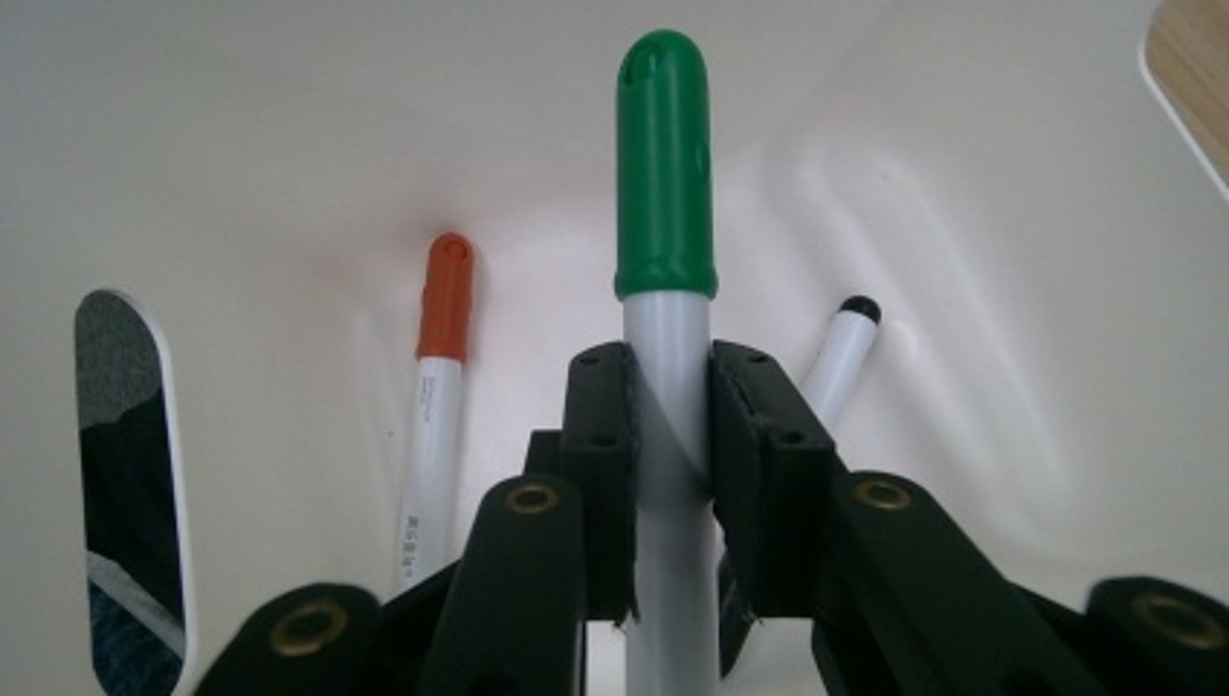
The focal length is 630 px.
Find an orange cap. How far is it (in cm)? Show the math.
Position in the image: (450, 262)
Edge pixels: (442, 354), (454, 233)
Apparent size = √((454 − 442)² + (354 − 233)²) = 122 px
True size ≈ 4.2 cm
Distance = focal length × true size / apparent size = 630 × 4.2 / 122 = 21.7 cm
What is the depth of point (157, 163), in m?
0.142
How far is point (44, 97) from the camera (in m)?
0.118
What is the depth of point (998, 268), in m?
0.212
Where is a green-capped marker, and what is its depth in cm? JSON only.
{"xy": [662, 247], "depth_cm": 9.5}
